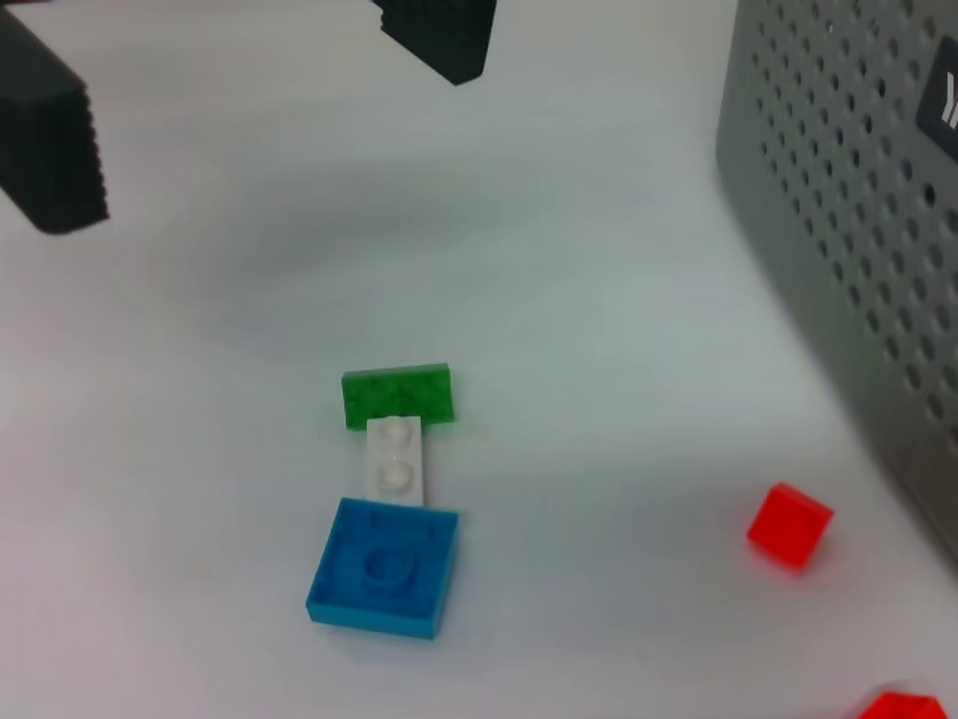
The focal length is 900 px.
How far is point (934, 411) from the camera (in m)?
0.225
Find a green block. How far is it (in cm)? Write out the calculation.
Location: (404, 390)
Edges: (345, 402), (451, 392)
Apparent span = √((451 - 345)² + (402 - 392)²) = 106 px
Real span ≈ 3.1 cm
Depth = focal length · real span / apparent span = 900 · 3.1 / 106 = 26.3 cm
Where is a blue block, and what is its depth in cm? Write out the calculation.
Location: (383, 569)
Edges: (322, 558), (449, 577)
Apparent span = √((449 - 322)² + (577 - 558)²) = 128 px
Real span ≈ 3.2 cm
Depth = focal length · real span / apparent span = 900 · 3.2 / 128 = 22.5 cm
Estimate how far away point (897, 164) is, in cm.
22.3
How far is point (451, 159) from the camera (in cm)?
36.3
